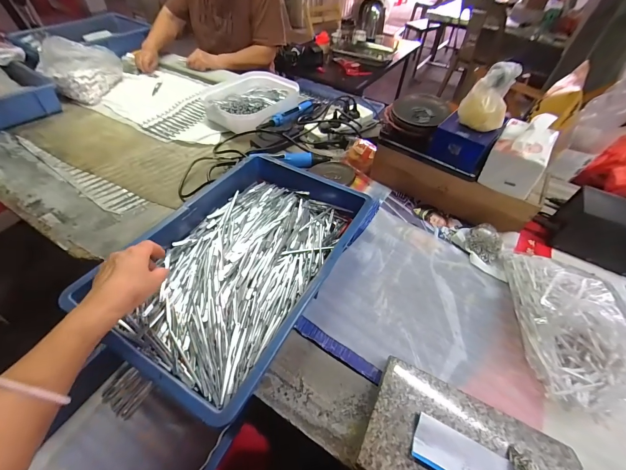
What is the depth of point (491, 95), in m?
0.45
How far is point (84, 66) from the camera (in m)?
0.79
